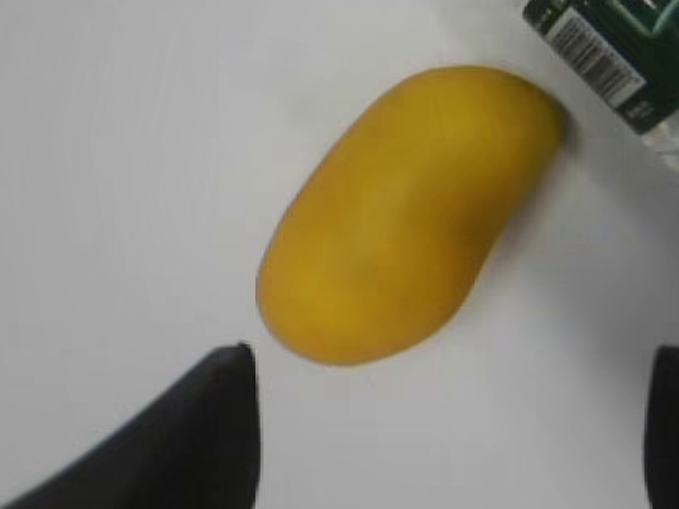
After swapping the bottle seen at column 663, row 15 with the yellow mango, is the bottle seen at column 663, row 15 on the left or right side of the yellow mango, as seen by the camera?
Left

Turning the image 90 degrees counterclockwise, in which half would the bottle seen at column 663, row 15 land, bottom or top?
Top

In top-left-origin pixel coordinates, is the y of the bottle seen at column 663, row 15 minus the y of the yellow mango negative or positive?
Negative

